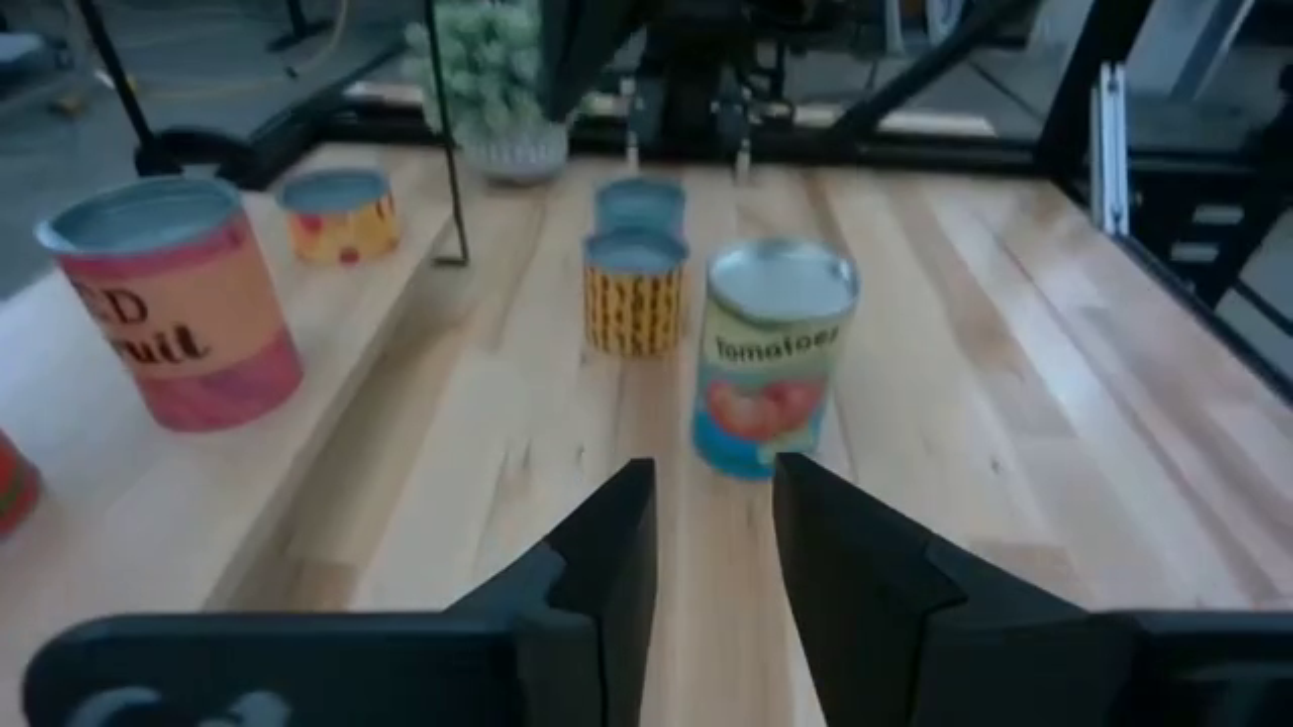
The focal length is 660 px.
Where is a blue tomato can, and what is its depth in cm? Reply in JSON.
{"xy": [774, 354], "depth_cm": 27.6}
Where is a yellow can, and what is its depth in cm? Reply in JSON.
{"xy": [635, 289], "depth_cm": 36.7}
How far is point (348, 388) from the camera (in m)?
0.305
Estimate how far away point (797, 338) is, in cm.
27.0
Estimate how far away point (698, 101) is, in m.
0.614
